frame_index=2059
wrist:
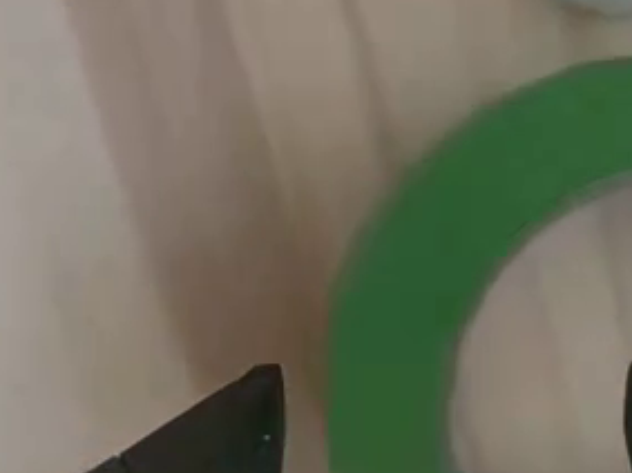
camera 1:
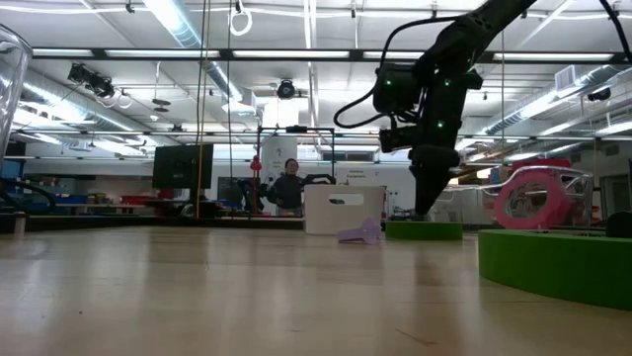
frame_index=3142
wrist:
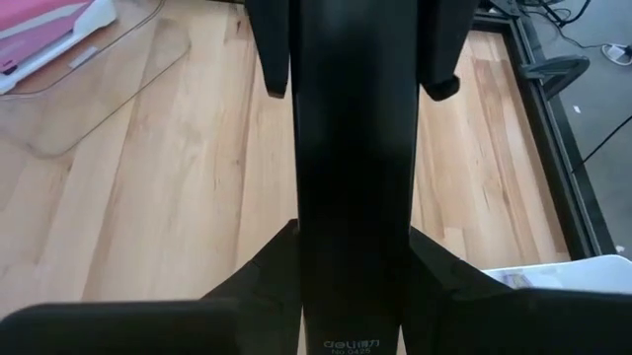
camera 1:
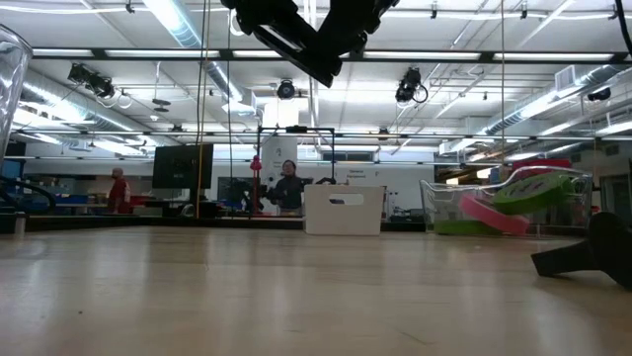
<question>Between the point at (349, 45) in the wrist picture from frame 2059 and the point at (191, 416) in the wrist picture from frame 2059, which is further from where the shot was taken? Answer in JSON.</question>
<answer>{"result": "point at (349, 45) in the wrist picture from frame 2059"}</answer>
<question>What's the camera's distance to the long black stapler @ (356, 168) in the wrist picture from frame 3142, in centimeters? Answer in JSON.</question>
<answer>{"result_cm": 7.4}</answer>
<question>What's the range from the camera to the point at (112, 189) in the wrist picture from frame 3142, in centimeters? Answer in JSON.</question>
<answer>{"result_cm": 33.9}</answer>
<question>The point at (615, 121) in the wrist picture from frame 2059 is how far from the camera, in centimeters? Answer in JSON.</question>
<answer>{"result_cm": 11.5}</answer>
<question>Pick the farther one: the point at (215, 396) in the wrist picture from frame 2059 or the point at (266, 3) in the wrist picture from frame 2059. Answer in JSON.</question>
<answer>{"result": "point at (266, 3) in the wrist picture from frame 2059"}</answer>
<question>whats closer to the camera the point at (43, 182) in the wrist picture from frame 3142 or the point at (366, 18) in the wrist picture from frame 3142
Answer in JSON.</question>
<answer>{"result": "point at (366, 18) in the wrist picture from frame 3142"}</answer>
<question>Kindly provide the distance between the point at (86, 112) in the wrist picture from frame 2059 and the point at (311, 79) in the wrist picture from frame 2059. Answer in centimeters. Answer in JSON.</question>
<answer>{"result_cm": 4.2}</answer>
